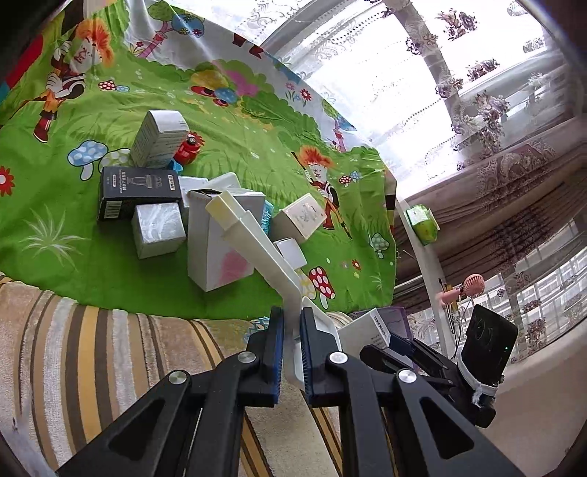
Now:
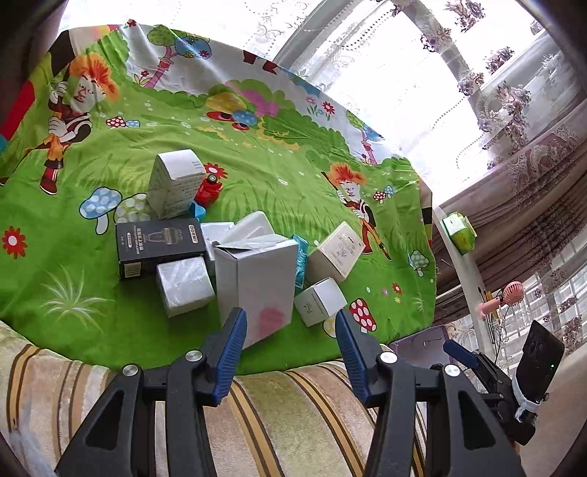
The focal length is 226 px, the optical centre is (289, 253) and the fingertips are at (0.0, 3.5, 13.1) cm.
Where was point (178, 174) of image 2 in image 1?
[166, 128]
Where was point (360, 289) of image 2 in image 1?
[320, 258]
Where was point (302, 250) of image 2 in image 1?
[267, 211]
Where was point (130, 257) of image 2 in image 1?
[114, 194]
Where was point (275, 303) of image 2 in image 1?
[240, 250]
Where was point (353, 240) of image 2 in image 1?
[316, 210]
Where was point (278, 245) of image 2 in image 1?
[247, 193]
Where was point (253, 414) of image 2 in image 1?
[215, 348]
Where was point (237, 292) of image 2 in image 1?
[207, 231]
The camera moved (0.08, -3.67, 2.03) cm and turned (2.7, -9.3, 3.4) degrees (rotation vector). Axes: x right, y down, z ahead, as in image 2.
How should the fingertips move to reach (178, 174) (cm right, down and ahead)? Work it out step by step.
Match in image 1: (166, 128)
Lens distortion: too large to triangulate
Depth by eye ~ 17.6 cm
Right of the camera ~ -9.9 cm
Down from the camera ~ -7.1 cm
Offset = (right, down, depth) - fingertips = (-9.9, -7.1, 17.6) - (0.0, 3.5, 13.1) = (-9.9, -10.6, 4.5) cm
Is that point where the fingertips would close? no
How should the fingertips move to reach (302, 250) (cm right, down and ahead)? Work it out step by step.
Match in image 1: (267, 211)
Lens distortion: small
Without the rotation = (267, 211) rotated by (-2.7, 9.3, -3.4) degrees = (302, 222)
Disparity in y = 222 - 250 = -28 px
Pixels from centre = 222 - 253 = -31 px
Depth = (focal length * move down - pixels from centre * move ahead) / disparity = (226 * (-3.67) - (-31) * 2.03) / (-28) = (-829.42 - (-62.93)) / (-28) = -766.49 / (-28) = 27.4 cm
Right of the camera = (x - centre x) * depth / focal length = (302 - 289) * 27.4 / 226 = 1.6 cm
Down from the camera = (y - centre y) * depth / focal length = (250 - 253) * 27.4 / 226 = -0.4 cm
Offset = (right, down, depth) - fingertips = (1.6, -0.4, 27.4) - (0.0, 3.5, 13.1) = (1.6, -3.9, 14.3) cm
Is that point where the fingertips would close? no
